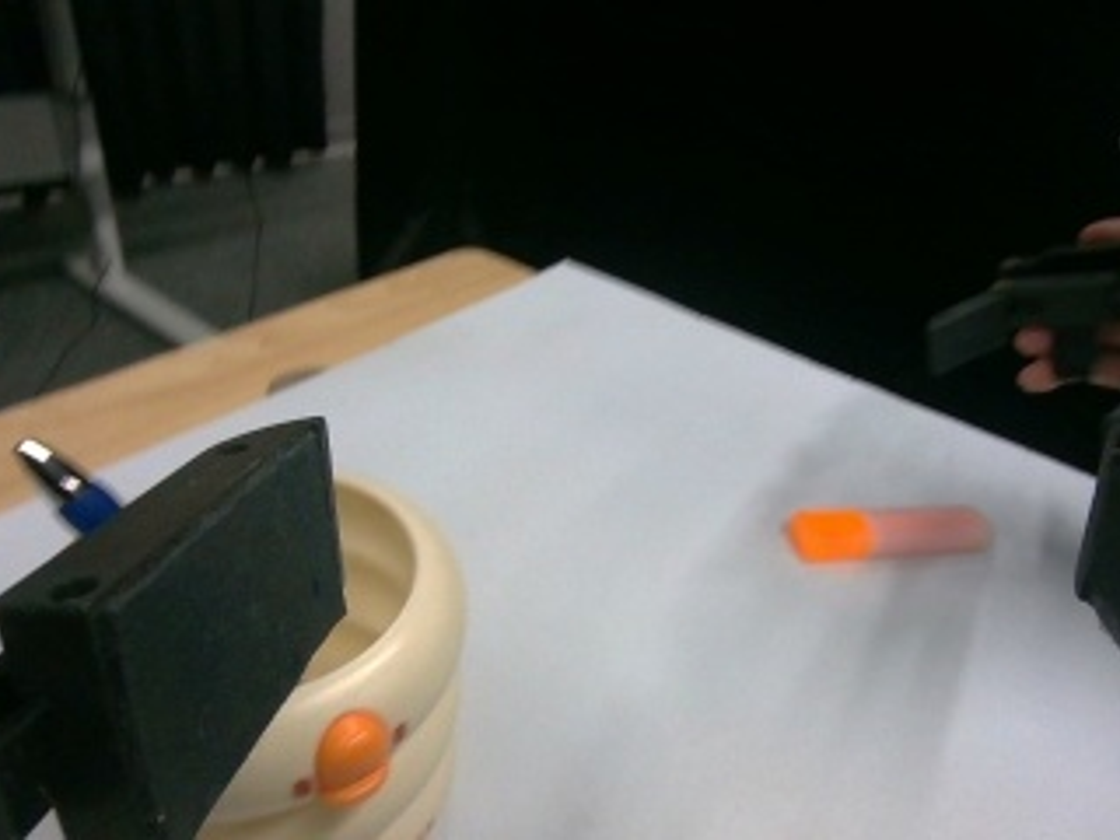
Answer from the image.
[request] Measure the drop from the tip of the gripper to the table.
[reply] The tool tip's height over the table is 0.18 m.
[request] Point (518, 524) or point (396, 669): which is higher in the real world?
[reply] The one that's higher is point (396, 669).
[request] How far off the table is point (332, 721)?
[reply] Point (332, 721) is 0.09 m above the table.
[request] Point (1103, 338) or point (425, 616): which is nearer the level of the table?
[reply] The one that's lower is point (425, 616).
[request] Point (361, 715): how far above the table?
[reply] Relative to the table, the height of point (361, 715) is 0.09 m.
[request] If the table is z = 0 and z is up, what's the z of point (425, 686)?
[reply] Point (425, 686) is 0.09 m above the table.
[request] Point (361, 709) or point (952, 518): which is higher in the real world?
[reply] Of point (361, 709) and point (952, 518), point (361, 709) is higher.
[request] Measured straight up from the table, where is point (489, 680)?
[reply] Relative to the table, the height of point (489, 680) is 0.00 m.
